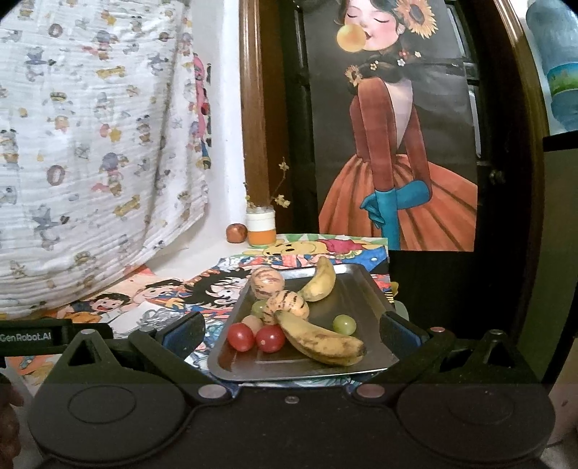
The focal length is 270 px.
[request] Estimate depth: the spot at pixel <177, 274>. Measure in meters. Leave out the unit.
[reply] 0.55
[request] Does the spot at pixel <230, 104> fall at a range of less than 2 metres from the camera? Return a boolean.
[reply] True
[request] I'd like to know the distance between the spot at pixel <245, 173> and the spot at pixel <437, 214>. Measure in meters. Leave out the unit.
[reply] 0.68
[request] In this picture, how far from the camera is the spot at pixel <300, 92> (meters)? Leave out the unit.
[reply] 0.91
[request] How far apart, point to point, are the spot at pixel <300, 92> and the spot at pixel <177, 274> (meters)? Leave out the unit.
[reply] 0.80
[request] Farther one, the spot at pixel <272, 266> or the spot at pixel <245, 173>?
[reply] spot at pixel <245, 173>
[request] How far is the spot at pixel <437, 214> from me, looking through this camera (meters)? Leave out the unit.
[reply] 0.86
